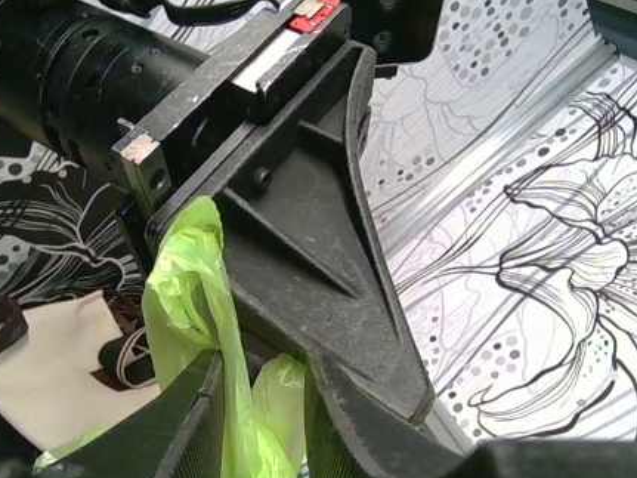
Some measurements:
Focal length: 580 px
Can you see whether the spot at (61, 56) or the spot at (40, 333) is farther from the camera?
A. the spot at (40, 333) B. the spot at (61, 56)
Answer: A
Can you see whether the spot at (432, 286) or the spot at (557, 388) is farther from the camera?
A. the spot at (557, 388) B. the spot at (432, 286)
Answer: B
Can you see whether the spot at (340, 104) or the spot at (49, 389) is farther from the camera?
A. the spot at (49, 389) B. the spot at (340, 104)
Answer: A
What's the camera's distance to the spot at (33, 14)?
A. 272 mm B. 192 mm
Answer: B
